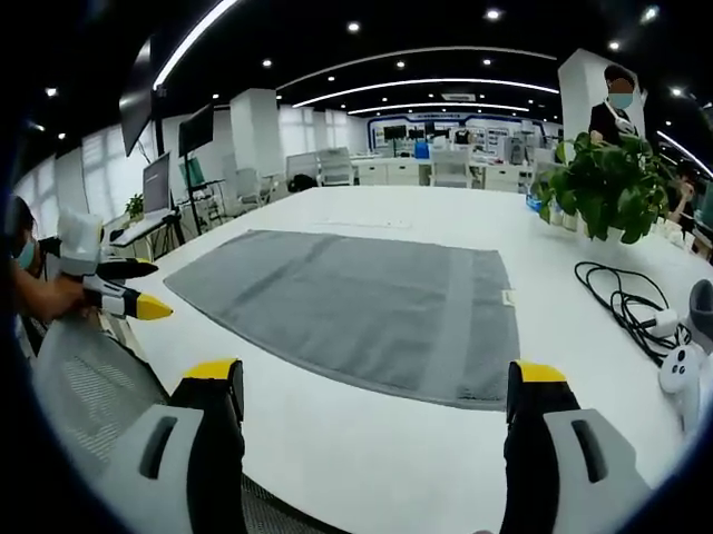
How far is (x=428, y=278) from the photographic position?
1.212 ft

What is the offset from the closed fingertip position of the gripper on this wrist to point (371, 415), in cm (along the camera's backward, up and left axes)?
(-4.9, -8.1, 0.9)

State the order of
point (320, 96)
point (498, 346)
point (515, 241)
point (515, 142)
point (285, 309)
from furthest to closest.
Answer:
point (320, 96), point (515, 142), point (515, 241), point (285, 309), point (498, 346)

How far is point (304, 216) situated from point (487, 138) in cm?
648.1

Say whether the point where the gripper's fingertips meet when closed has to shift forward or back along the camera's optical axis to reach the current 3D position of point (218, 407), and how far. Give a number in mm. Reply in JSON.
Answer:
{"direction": "back", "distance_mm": 69}

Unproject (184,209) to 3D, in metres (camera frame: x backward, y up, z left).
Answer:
(-1.740, 0.505, 1.791)

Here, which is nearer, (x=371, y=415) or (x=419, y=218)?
(x=371, y=415)

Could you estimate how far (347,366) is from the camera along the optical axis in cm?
23.1

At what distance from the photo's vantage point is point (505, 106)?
4.651 metres

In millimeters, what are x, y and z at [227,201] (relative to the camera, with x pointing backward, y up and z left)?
(-3243, 965, 2273)

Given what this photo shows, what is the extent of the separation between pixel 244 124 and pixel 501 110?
663.4 cm

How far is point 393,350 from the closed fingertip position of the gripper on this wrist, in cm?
12.7

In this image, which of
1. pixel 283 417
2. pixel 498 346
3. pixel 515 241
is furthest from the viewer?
pixel 515 241

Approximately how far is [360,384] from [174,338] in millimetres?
300

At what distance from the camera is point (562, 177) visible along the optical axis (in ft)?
1.287

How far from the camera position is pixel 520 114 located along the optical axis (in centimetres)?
475.1

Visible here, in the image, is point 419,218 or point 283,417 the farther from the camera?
point 419,218

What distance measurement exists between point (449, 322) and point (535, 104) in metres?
7.452

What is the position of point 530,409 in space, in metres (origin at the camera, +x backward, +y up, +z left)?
(-0.053, -0.050, -0.054)

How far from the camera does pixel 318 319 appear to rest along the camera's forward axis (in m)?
0.301

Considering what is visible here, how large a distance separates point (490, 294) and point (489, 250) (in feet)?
0.514

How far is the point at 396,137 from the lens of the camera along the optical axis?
18.741ft

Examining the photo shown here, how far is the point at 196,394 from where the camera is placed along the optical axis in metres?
0.061

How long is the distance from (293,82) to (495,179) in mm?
4578

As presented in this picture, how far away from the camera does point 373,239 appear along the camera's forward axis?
1.744ft

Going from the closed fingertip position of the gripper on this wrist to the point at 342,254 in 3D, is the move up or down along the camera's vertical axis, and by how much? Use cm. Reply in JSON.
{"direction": "up", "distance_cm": 7.0}

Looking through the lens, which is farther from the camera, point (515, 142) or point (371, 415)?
point (515, 142)
